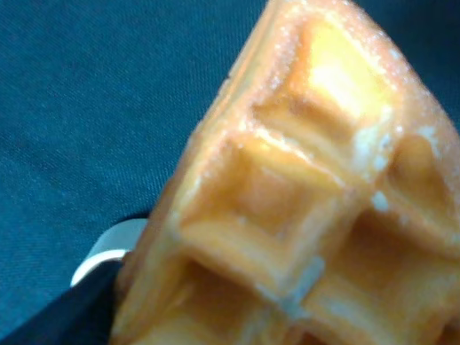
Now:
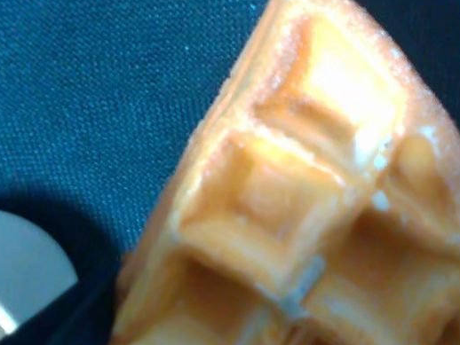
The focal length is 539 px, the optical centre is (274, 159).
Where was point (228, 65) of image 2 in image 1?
hidden
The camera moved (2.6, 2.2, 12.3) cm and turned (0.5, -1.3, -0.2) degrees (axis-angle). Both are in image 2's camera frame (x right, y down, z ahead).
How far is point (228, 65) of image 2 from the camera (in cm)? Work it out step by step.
Match in image 1: hidden, so can't triangulate
Depth ≈ 14.9 cm
